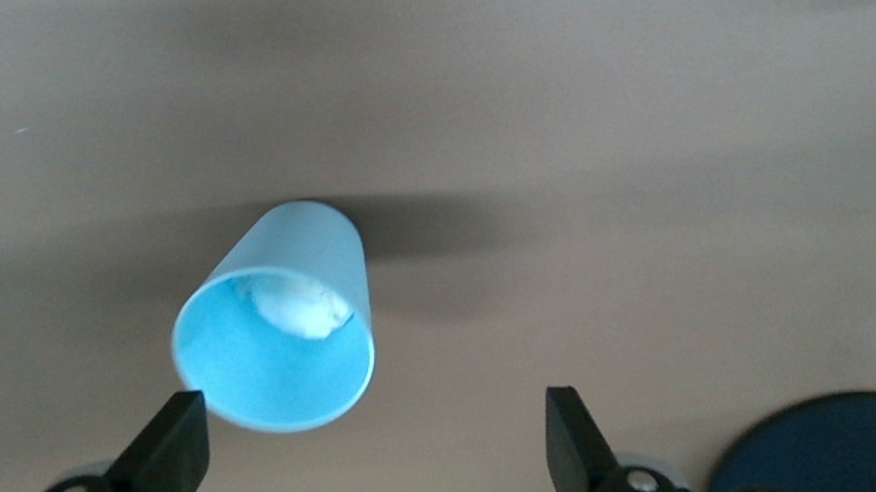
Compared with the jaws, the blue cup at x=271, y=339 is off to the left.
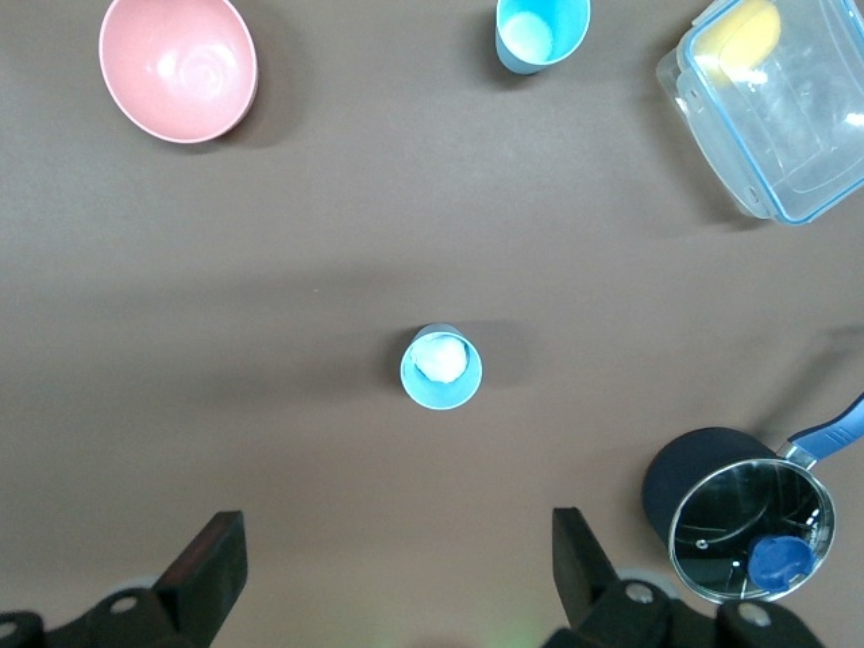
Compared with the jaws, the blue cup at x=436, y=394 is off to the right.
